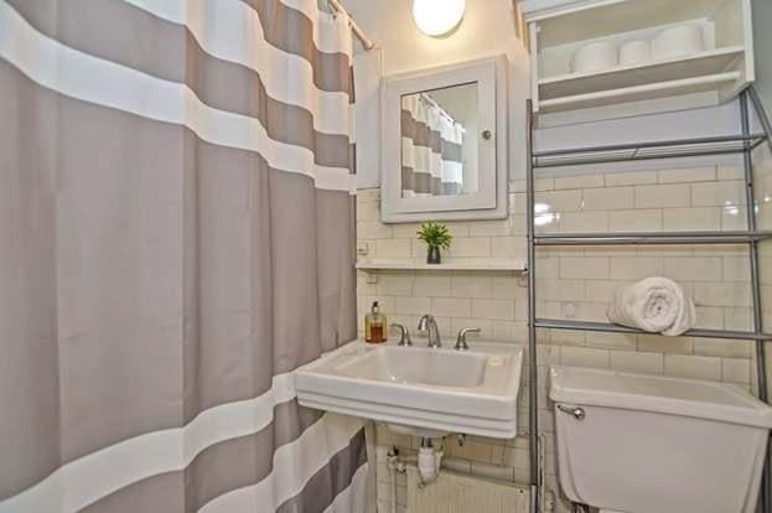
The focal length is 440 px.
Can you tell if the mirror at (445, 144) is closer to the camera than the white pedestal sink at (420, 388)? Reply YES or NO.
NO
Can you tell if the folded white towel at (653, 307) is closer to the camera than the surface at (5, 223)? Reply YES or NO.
NO
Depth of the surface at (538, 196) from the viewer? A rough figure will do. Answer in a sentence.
Along the camera's viewing axis, the surface at (538, 196) is 1.29 m out.
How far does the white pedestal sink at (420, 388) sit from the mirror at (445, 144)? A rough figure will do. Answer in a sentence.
The straight-line distance between the mirror at (445, 144) and the white pedestal sink at (420, 388) is 0.76 m.
